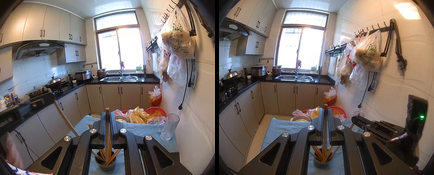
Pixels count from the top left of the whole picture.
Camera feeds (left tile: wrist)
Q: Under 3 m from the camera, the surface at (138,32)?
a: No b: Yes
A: b
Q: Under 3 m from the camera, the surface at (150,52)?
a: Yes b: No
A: a
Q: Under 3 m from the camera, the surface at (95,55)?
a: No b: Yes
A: b
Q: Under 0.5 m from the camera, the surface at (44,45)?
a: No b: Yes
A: a
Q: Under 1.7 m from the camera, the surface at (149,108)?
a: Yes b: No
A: a
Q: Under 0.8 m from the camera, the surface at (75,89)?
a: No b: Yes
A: a
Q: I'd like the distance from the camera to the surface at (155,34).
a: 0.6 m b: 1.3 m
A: a
